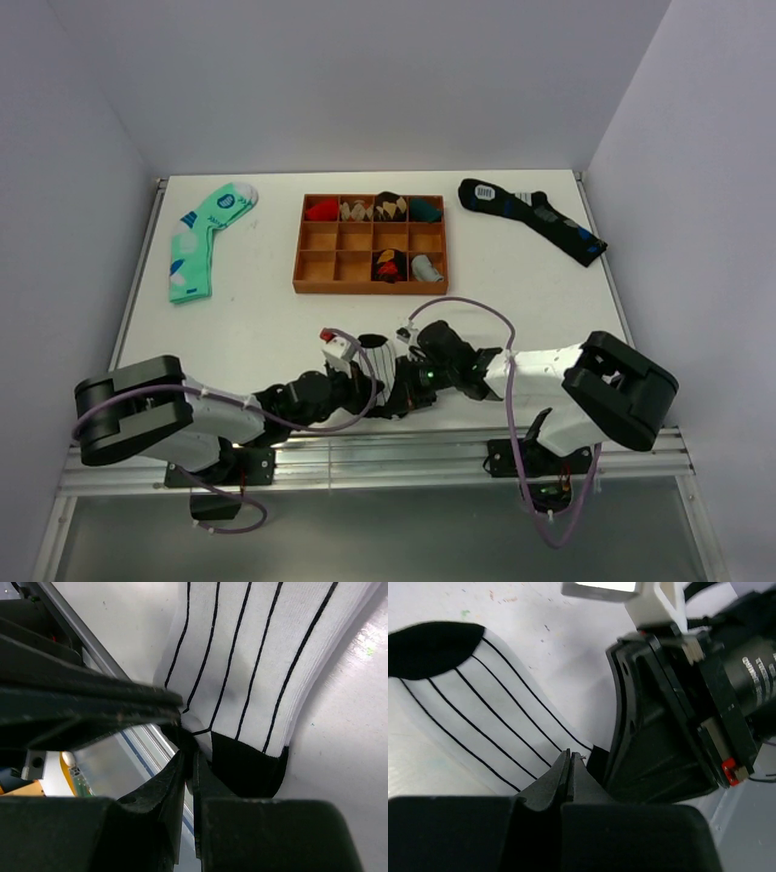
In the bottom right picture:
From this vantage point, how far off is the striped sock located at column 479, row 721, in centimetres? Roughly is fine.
17cm.

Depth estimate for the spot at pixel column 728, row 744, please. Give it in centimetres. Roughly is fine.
12cm.

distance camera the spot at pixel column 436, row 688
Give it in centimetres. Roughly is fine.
16cm.

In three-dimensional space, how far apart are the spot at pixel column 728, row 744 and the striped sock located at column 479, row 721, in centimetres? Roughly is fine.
16cm.

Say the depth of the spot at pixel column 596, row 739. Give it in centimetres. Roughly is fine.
21cm.

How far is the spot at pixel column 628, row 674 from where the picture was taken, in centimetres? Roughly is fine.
12cm.

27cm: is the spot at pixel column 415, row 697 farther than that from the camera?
No.

